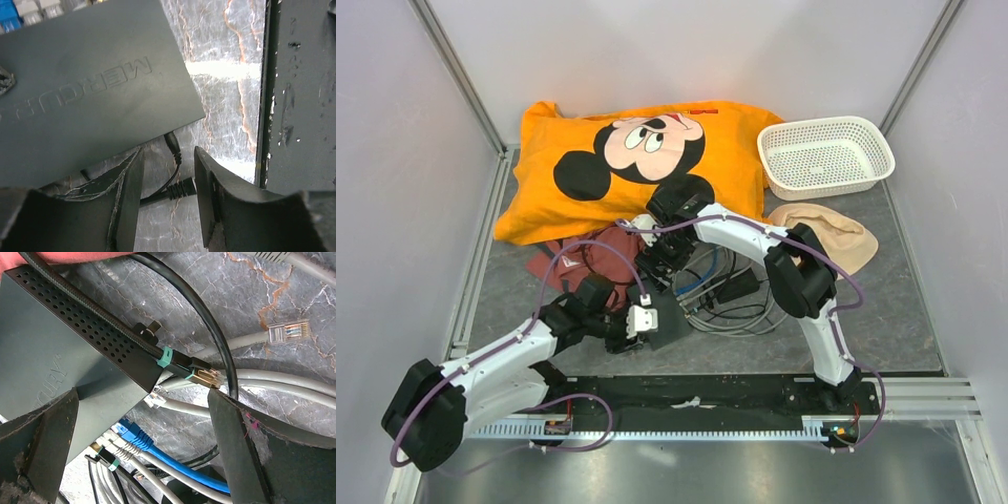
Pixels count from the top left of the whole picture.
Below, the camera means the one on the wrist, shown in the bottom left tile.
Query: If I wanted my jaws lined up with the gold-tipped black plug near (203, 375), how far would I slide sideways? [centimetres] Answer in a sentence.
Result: In the left-right direction, the gold-tipped black plug near (203, 375) is displaced from the claw by 3.7 centimeters right.
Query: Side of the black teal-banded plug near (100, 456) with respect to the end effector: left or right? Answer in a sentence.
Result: Relative to the end effector, the black teal-banded plug near (100, 456) falls on the left.
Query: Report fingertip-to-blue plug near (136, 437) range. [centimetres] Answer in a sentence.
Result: Right now, the blue plug near (136, 437) is 4.6 centimeters from the gripper tips.
